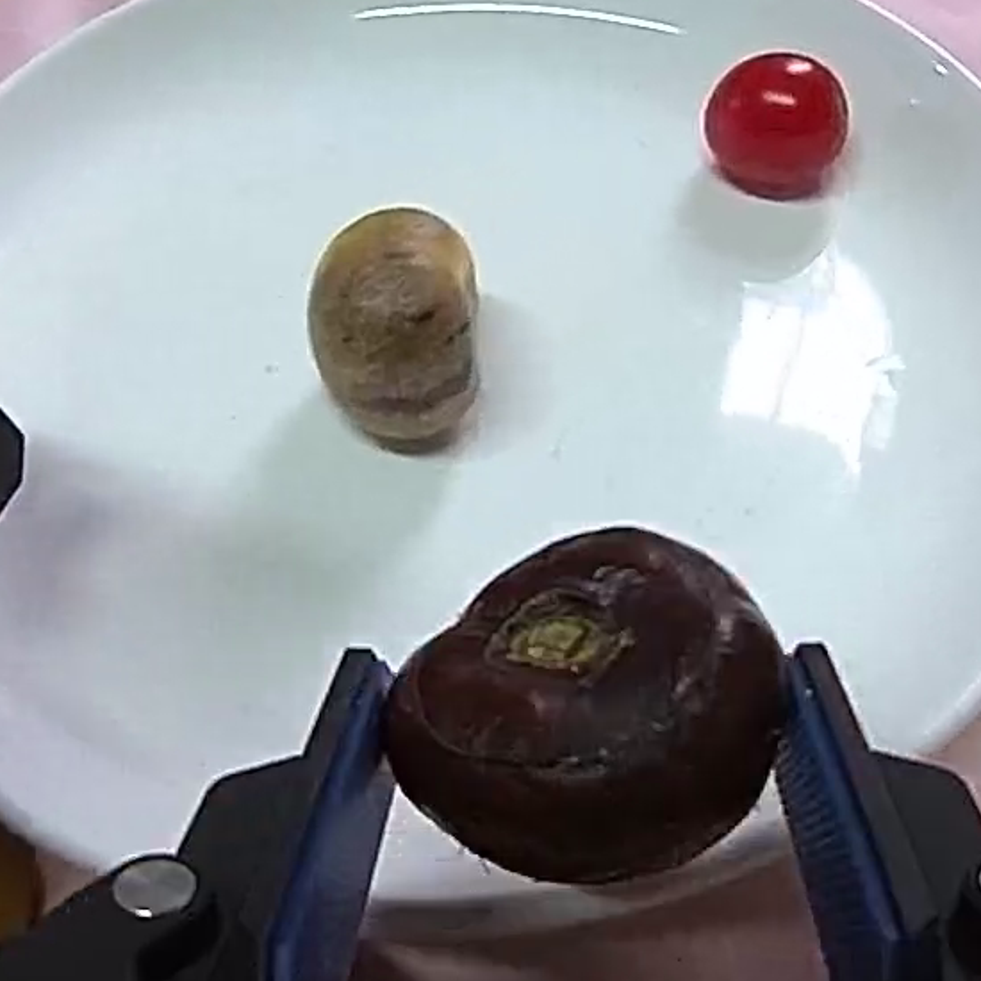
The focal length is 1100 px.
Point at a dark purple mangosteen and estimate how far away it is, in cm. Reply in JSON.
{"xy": [591, 726], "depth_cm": 10.1}
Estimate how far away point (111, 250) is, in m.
0.237
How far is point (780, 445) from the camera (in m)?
0.203
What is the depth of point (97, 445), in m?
0.203
